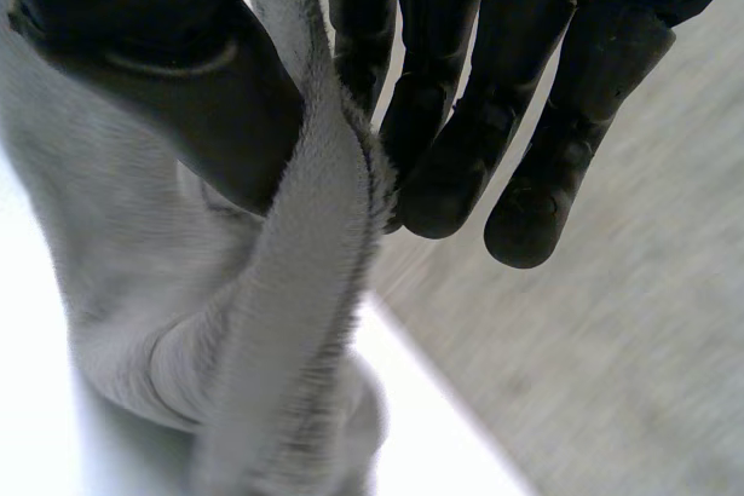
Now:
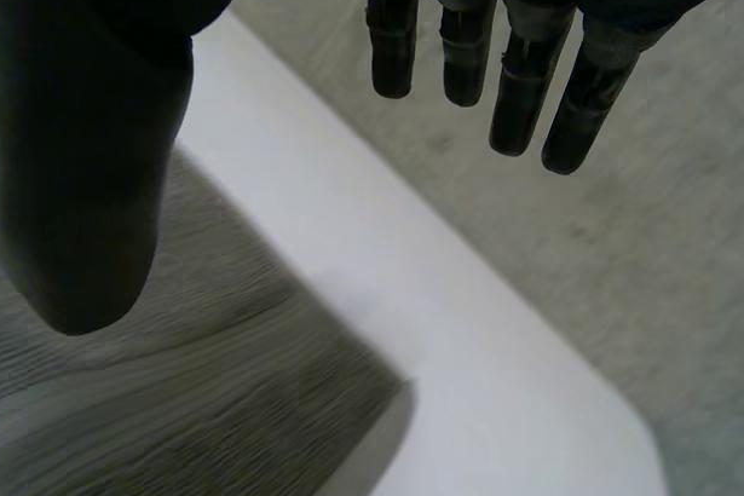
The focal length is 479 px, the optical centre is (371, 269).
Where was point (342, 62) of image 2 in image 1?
[419, 291]
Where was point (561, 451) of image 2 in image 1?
out of view
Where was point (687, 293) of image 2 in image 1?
out of view
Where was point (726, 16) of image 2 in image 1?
out of view
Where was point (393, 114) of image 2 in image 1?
[466, 348]
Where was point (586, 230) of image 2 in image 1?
out of view
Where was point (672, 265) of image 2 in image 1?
out of view
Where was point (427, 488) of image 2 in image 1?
out of view
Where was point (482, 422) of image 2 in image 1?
out of view
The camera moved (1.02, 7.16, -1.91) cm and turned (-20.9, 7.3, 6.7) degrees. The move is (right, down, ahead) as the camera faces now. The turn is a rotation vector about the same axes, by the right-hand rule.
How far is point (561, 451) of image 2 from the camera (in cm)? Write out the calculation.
Same point in image 1: out of view, so can't triangulate
Estimated depth ≈ 41.6 cm
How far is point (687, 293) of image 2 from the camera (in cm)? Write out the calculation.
Same point in image 1: out of view, so can't triangulate
Estimated depth ≈ 54.6 cm
